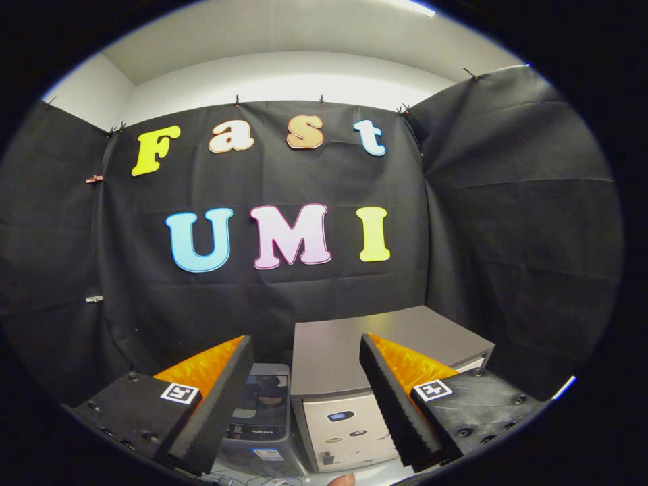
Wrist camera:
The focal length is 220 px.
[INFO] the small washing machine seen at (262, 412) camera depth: 15.3 inches
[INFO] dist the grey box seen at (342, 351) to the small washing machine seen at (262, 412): 12.4 inches
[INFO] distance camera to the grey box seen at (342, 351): 15.5 inches
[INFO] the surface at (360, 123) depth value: 43.3 inches
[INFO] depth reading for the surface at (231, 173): 36.2 inches
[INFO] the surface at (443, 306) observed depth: 38.2 inches
